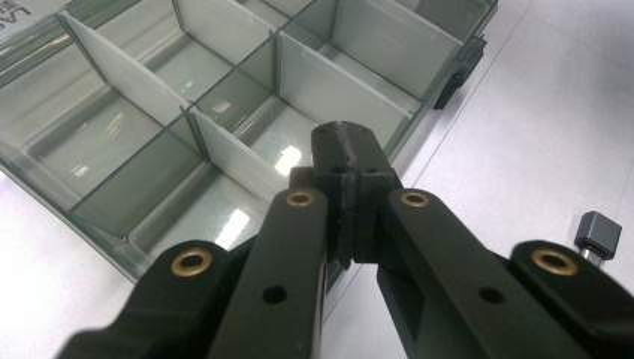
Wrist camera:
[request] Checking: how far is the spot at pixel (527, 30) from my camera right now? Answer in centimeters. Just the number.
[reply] 21.2
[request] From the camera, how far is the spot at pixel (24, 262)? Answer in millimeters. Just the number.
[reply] 123
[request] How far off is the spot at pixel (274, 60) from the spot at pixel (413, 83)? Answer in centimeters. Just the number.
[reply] 7.4
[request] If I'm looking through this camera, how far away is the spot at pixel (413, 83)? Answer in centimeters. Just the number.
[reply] 16.8
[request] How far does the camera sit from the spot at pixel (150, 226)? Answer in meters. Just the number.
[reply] 0.133
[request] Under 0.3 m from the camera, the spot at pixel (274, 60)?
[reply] Yes
